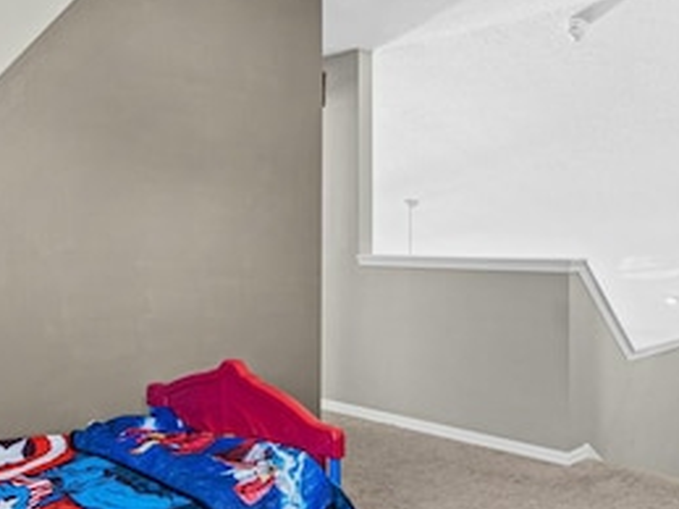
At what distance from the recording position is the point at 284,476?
2145mm

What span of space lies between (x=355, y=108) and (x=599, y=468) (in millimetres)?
2697

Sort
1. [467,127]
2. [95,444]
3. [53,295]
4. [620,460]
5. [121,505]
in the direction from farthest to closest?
[467,127]
[620,460]
[53,295]
[95,444]
[121,505]

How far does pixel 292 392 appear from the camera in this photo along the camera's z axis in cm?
370

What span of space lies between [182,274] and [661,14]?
2.97 meters

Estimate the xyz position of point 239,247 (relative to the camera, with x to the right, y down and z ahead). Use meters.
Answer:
(-0.39, -0.03, 3.52)

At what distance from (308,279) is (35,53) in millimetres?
1386

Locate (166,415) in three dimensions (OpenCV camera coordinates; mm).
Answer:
(-539, 523, 2825)

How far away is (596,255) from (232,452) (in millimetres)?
3238

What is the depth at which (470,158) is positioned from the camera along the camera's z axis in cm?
540

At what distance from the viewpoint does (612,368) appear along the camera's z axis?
4220 millimetres

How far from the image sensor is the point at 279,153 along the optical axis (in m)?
3.63

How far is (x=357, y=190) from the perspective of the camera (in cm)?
532

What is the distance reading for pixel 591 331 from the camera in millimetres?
4066

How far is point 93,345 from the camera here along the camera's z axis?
3.14 metres

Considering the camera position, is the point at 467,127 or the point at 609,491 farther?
the point at 467,127

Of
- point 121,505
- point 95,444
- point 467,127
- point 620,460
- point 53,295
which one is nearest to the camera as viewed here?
point 121,505

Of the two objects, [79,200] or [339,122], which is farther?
[339,122]

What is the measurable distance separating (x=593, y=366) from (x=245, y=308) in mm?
1802

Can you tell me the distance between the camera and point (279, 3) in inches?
143

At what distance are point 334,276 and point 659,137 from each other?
7.21 feet

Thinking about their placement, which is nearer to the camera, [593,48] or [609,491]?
[609,491]

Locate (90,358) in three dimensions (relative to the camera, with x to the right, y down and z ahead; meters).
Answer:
(-0.85, 0.37, 3.13)
